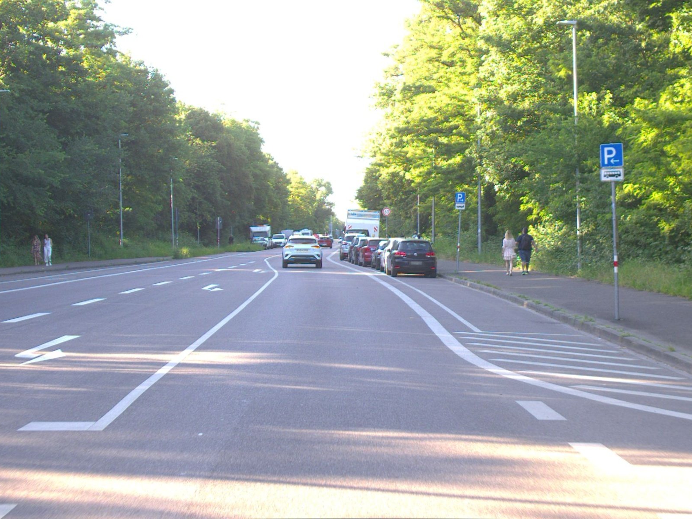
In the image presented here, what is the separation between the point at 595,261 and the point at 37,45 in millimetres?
39587

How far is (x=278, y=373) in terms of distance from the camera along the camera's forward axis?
16007 mm

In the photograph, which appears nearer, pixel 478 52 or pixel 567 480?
pixel 567 480

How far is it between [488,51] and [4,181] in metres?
24.8

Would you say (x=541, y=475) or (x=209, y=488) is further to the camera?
(x=541, y=475)

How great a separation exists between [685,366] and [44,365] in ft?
26.2

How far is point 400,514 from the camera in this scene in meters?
8.19

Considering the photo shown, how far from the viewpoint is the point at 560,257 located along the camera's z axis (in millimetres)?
57799

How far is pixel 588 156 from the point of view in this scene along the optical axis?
167 ft

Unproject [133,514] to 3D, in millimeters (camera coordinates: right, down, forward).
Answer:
(-1154, 1380, 8086)

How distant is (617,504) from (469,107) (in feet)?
223

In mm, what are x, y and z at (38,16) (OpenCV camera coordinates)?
(-16591, -13029, 80053)

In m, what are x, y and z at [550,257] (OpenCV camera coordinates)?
(8.06, -0.07, 58.37)

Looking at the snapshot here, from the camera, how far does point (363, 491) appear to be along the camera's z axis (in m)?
8.90

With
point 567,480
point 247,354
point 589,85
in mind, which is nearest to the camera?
point 567,480

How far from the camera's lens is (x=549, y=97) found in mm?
62859

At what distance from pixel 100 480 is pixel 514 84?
65.6 meters

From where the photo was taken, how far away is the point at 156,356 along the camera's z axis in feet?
60.0

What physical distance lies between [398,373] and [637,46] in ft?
134

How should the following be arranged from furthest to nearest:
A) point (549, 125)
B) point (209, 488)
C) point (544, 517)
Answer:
point (549, 125) → point (209, 488) → point (544, 517)

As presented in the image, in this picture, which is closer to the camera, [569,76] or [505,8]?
[569,76]

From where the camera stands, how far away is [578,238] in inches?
2276

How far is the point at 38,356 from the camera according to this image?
1819 centimetres
